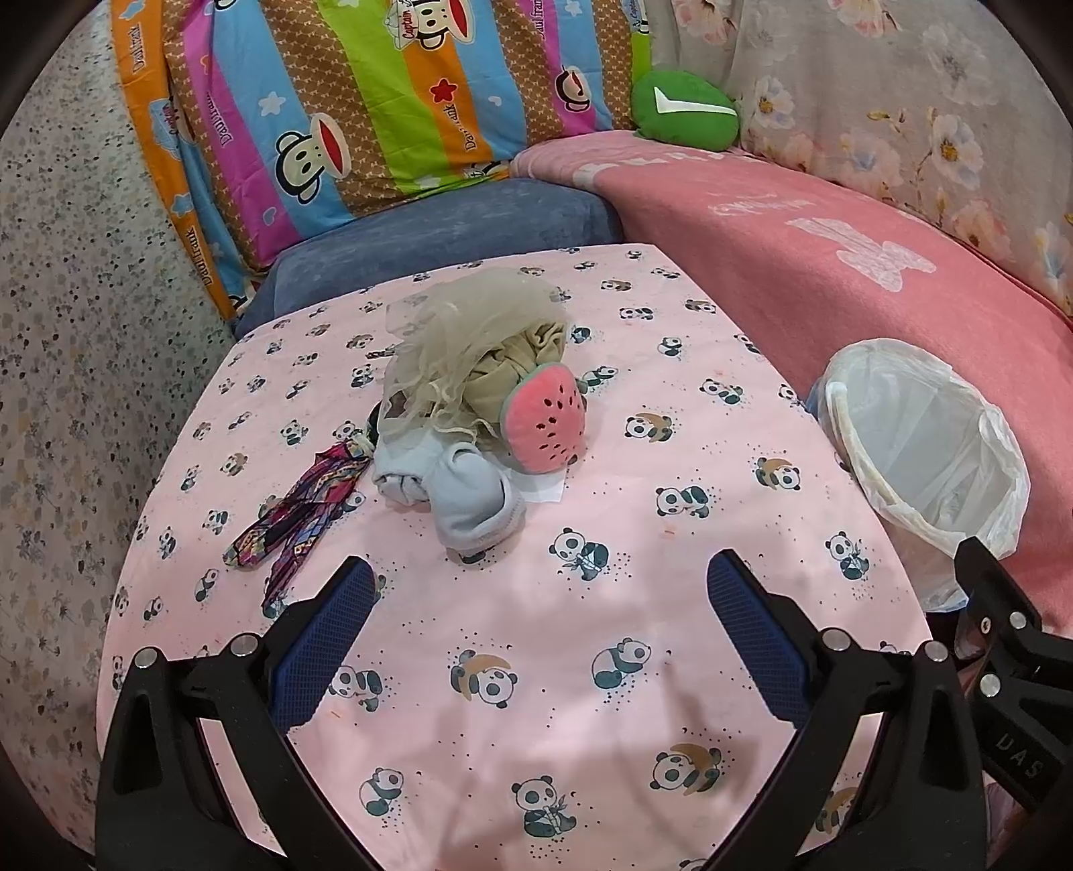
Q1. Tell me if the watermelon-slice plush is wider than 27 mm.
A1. yes

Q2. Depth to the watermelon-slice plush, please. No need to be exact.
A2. 234 mm

